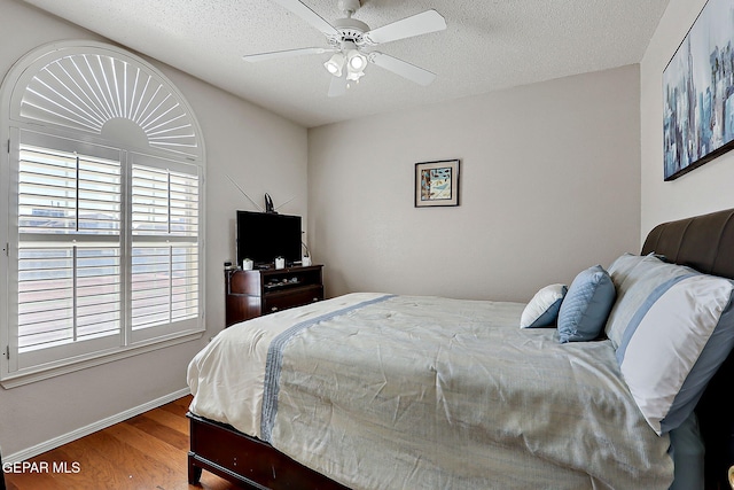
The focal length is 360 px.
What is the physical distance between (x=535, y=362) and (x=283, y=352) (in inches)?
41.0

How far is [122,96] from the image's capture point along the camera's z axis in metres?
2.54

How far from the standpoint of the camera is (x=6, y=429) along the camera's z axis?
201 cm

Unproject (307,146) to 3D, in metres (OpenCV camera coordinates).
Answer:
(-0.73, -1.23, 4.42)

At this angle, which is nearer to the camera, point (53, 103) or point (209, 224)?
point (53, 103)

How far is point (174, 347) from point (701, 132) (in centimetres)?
360

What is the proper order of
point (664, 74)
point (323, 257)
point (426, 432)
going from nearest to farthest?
point (426, 432) → point (664, 74) → point (323, 257)

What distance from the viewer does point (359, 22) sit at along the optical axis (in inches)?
76.5

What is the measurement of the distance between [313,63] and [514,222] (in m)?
2.21

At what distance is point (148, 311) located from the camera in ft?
8.80

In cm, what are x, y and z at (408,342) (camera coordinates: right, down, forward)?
(19, 43, 157)

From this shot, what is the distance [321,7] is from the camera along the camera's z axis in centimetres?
214

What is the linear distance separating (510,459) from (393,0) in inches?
91.0

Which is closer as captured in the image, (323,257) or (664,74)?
(664,74)

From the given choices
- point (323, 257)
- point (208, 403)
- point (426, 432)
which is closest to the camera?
point (426, 432)

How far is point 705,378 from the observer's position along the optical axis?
95cm

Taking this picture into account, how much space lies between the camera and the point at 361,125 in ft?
13.3

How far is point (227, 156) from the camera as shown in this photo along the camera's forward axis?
3.36m

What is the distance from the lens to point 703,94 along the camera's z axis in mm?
1560

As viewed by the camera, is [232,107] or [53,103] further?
[232,107]

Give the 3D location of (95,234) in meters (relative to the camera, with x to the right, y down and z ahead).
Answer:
(-1.80, -0.07, 2.36)

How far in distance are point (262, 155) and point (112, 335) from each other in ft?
6.99

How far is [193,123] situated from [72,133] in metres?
0.91
